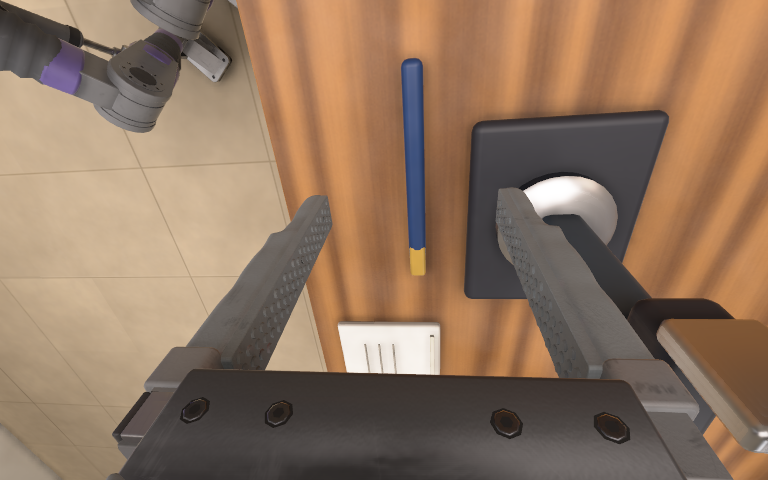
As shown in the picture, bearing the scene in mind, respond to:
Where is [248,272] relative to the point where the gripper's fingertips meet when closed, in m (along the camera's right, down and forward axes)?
(-0.058, 0.027, -0.054)

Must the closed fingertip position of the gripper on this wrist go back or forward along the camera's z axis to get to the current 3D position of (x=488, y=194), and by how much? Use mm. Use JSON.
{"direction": "forward", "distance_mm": 76}

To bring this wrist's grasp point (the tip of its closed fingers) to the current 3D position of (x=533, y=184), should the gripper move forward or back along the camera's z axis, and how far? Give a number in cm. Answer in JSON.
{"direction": "forward", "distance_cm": 6.2}

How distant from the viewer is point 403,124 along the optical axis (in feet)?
0.762

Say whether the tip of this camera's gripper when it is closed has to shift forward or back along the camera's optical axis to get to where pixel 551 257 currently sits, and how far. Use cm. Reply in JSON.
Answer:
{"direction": "back", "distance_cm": 6.1}

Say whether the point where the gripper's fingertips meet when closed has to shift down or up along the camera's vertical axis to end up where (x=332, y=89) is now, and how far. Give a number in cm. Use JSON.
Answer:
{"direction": "up", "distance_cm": 8.6}

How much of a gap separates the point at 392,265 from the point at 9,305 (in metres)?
2.155

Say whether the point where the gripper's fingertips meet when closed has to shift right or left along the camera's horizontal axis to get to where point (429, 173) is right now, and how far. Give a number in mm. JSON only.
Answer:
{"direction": "right", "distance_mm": 21}

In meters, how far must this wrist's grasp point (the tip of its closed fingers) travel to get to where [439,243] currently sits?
0.123

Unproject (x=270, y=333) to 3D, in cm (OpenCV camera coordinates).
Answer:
(-3.4, 2.8, 10.3)

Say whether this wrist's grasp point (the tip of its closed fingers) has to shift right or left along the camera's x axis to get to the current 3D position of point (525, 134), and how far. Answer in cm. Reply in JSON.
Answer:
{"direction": "right", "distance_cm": 7.8}

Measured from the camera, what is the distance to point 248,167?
1103 mm

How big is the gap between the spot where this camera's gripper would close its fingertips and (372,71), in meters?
0.111

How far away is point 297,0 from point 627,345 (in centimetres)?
23.8

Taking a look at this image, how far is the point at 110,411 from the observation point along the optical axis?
195.7 centimetres

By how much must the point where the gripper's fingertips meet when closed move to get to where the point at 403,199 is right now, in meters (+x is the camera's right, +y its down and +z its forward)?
(0.002, -0.016, 0.100)

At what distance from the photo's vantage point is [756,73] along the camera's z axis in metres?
0.203

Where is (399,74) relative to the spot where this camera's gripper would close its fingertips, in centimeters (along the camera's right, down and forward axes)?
(-0.3, -9.2, 5.5)

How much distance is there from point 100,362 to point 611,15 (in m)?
2.308

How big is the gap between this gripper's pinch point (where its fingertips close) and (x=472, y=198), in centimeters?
9.7
